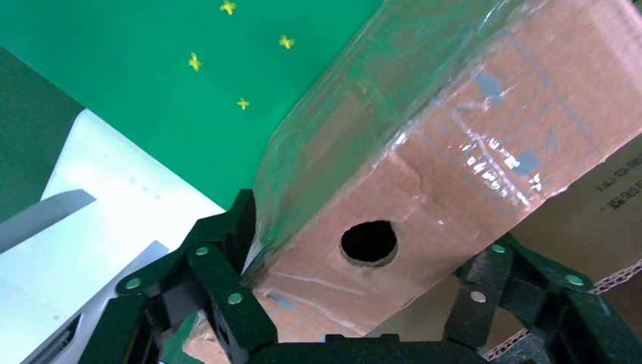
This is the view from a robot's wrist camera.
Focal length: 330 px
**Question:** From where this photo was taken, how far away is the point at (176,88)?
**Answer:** around 331 millimeters

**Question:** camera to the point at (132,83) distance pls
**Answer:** around 336 millimeters

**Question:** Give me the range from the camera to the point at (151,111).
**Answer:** around 345 millimeters

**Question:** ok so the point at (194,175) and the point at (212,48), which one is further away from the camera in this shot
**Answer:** the point at (194,175)

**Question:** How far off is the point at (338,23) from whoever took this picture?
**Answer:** around 284 millimeters

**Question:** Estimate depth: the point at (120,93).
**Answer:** around 342 millimeters

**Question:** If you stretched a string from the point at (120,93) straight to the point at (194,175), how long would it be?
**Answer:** around 111 millimeters

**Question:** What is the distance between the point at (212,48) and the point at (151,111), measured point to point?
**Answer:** around 97 millimeters

